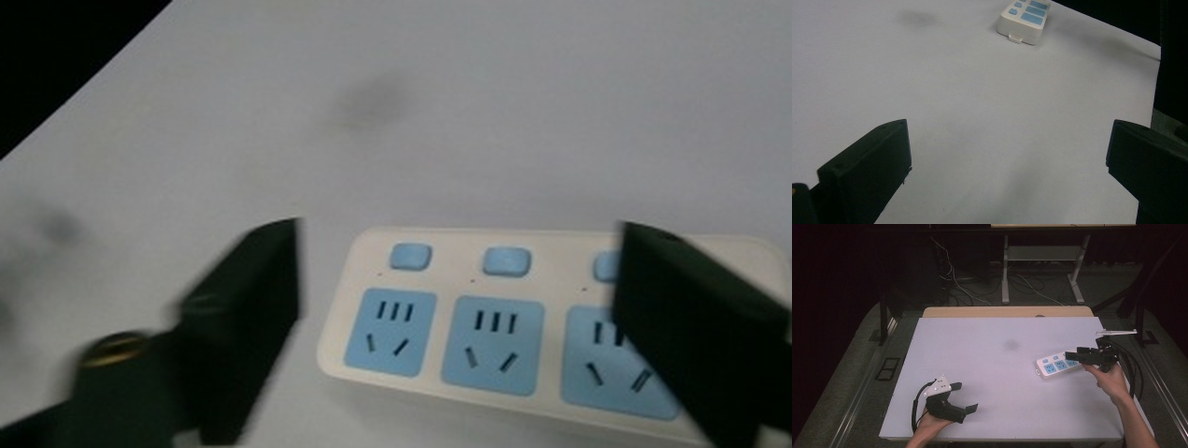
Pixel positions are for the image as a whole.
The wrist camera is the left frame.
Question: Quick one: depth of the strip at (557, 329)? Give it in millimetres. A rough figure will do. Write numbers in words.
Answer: one hundred sixty-three millimetres

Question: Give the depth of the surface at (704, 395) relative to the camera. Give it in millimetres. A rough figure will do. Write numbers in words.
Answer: seventy-two millimetres

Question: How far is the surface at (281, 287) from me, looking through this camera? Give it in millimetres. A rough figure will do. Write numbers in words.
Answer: eighty-seven millimetres

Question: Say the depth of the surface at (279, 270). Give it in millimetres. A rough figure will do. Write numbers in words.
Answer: eighty-six millimetres

